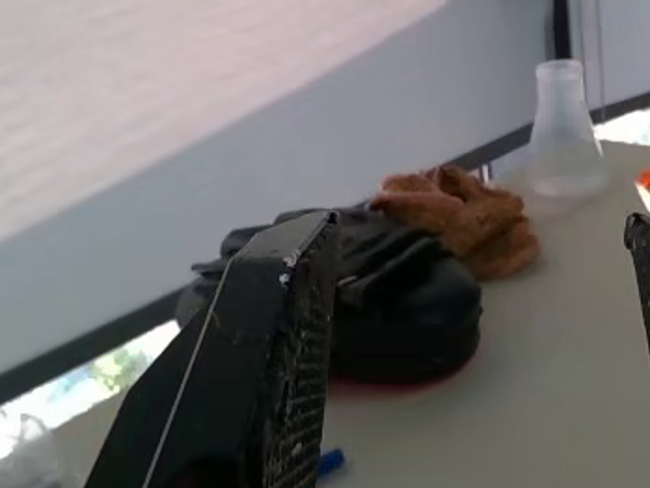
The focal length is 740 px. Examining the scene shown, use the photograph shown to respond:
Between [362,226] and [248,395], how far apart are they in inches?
19.85

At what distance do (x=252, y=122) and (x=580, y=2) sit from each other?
0.582m

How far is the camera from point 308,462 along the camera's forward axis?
0.254 feet

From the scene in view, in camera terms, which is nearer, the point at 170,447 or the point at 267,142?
the point at 170,447

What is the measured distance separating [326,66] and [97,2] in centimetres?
27.7

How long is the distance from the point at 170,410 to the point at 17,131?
0.680 meters

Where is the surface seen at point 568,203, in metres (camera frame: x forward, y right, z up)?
(0.704, 0.240, 0.039)

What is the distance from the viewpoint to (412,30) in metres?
0.937

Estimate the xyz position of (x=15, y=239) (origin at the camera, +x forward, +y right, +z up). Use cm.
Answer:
(70.2, -27.7, 0.6)

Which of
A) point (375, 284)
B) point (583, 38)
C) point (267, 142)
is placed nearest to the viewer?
point (375, 284)

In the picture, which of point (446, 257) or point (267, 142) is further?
point (267, 142)

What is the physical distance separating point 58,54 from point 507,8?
0.632 metres

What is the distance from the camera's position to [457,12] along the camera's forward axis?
97.2cm

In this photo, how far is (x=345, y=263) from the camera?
511 millimetres

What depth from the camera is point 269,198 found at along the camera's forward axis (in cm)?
87.0

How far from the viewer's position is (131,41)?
729 millimetres

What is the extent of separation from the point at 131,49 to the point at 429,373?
44.9cm

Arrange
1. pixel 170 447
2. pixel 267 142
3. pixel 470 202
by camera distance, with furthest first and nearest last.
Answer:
pixel 267 142
pixel 470 202
pixel 170 447

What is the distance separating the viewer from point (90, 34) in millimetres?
703

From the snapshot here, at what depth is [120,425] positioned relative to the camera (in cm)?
6.8

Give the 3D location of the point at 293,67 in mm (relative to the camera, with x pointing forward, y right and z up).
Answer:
(850, -37, 205)

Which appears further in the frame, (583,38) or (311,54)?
(583,38)

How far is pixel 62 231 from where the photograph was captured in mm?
727
